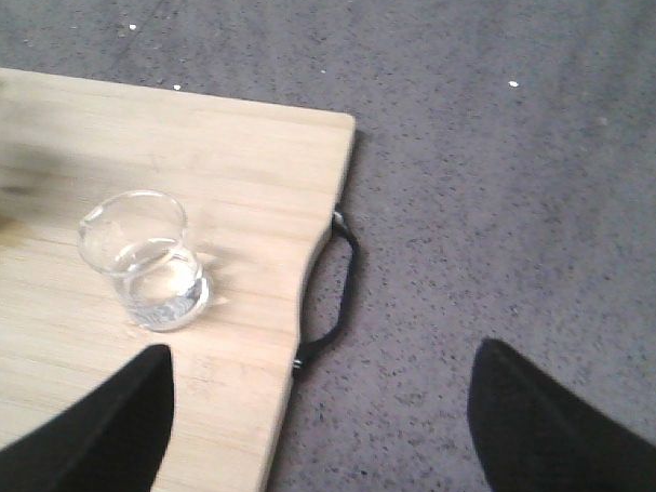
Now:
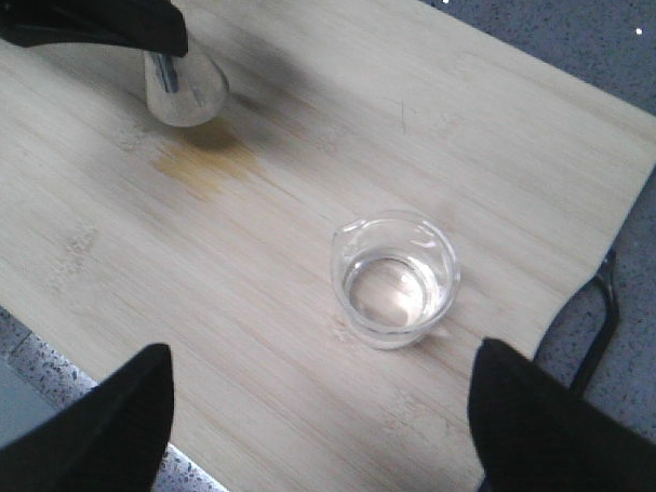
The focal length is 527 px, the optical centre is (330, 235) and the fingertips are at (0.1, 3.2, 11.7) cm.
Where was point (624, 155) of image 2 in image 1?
[326, 141]
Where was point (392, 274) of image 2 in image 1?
[166, 268]
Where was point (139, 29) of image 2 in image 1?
out of view
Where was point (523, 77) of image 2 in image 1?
[241, 114]
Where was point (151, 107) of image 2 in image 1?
out of view
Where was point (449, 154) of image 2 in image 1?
[198, 177]
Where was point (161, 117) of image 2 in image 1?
out of view
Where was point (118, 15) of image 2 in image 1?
out of view
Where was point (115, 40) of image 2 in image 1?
out of view
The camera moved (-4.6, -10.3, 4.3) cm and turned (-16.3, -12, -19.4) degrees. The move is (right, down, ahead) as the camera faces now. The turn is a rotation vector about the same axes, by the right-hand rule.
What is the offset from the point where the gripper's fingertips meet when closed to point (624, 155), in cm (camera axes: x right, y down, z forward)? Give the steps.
In image 1: (326, 141)
Lens distortion: small
With the camera's turn undone = (326, 141) rotated by (16.3, 12, 19.4) degrees = (505, -5)
Parallax in y = -5 - 155 = -160 px
Pixels from centre = -5 - 235 = -240 px
Depth = (focal length * move down - pixels from centre * move ahead) / parallax = (527 * (-10.3) - (-240) * 4.3) / (-160) = (-5428.1 - (-1032)) / (-160) = -4396.1 / (-160) = 27.5 cm
Right of the camera ~ 15.1 cm
Down from the camera ~ -4.1 cm
Offset = (right, down, depth) - fingertips = (15.1, -4.1, 27.5) - (0.1, 3.2, 11.7) = (15.0, -7.3, 15.8) cm
If I closed now, would that point be between the fingertips? no
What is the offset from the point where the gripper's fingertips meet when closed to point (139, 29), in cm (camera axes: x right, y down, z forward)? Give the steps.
In image 1: out of view, so can't triangulate
Estimated depth ~ 19.4 cm
Right of the camera ~ -6.9 cm
Down from the camera ~ -7.5 cm
Offset = (right, down, depth) - fingertips = (-6.9, -7.5, 19.4) - (0.1, 3.2, 11.7) = (-7.0, -10.7, 7.7) cm
If I closed now, would that point be between the fingertips? no
